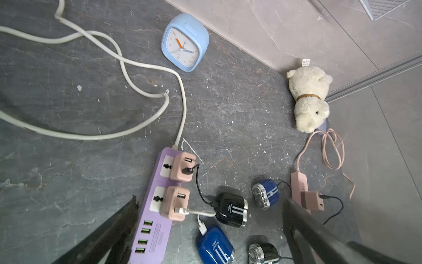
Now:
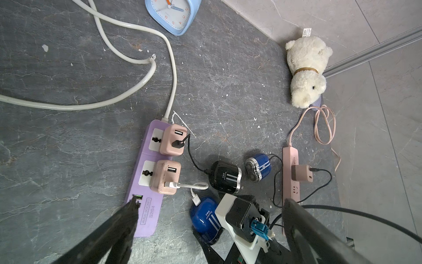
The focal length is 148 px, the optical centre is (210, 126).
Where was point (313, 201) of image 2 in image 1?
hidden
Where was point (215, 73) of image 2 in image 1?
[221, 102]
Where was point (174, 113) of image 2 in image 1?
[183, 140]
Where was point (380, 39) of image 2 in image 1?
[379, 66]
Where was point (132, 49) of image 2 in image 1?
[148, 85]
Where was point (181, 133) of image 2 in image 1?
[190, 160]
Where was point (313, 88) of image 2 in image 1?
[317, 113]
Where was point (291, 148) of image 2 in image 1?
[299, 174]
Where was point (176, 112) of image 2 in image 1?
[185, 139]
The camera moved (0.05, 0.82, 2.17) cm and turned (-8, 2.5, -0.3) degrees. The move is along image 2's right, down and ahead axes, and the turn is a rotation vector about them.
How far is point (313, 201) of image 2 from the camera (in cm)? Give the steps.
Same point in image 1: hidden, so can't triangulate
Depth ≈ 50.9 cm
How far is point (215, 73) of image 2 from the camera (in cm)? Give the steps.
Same point in image 1: (221, 102)
Lens distortion: small
Corrected for the turn = (221, 102) rotated by (8, -2.5, 0.3) degrees = (215, 80)
Disparity in y = 80 − 73 = 7 px, too small to triangulate
Depth ≈ 37.8 cm
